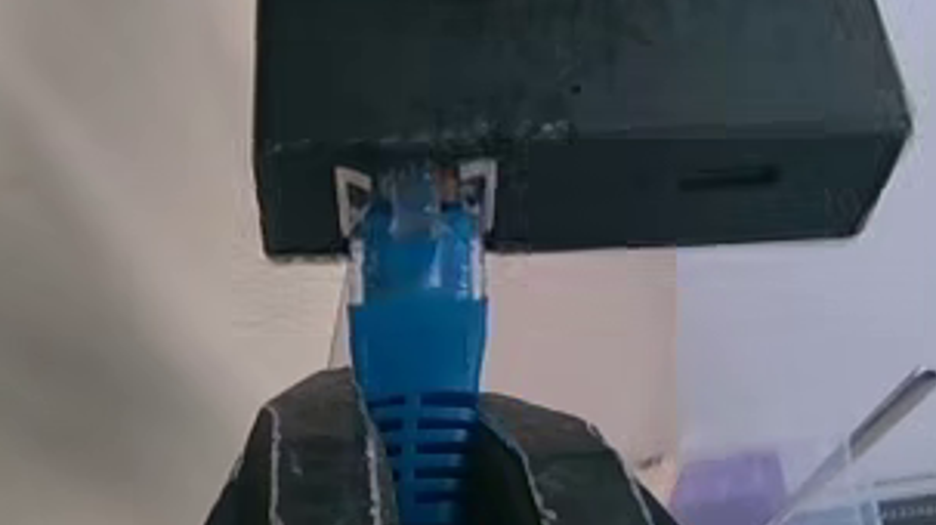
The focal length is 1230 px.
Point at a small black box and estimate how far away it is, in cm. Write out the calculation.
Location: (678, 78)
Edge pixels: (257, 45), (874, 6)
Size in pixels = √((874 − 257)² + (45 − 6)²) = 618 px
Actual size ≈ 5.7 cm
Distance from the camera = focal length × actual size / size in pixels = 1230 × 5.7 / 618 = 11.3 cm
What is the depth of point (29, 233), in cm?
25.3
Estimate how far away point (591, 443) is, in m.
0.084
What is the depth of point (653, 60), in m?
0.110
